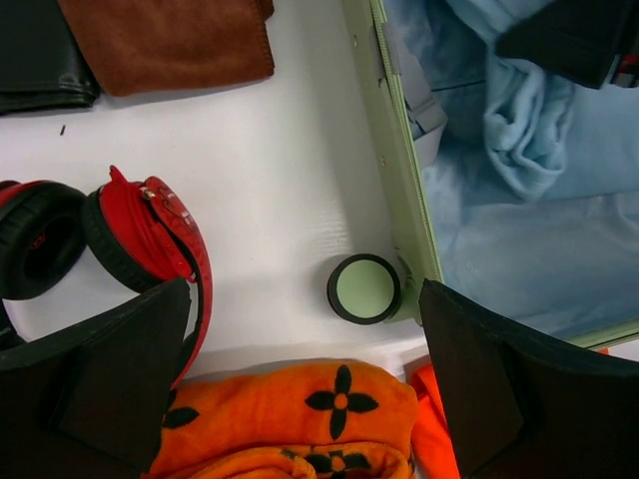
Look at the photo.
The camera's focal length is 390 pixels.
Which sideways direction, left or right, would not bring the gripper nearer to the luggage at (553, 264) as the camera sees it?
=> left
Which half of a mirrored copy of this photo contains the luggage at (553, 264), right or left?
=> left
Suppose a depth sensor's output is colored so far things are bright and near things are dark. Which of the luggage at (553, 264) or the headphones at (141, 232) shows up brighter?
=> the luggage
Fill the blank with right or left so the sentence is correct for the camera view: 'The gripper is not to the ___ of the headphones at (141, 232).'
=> left
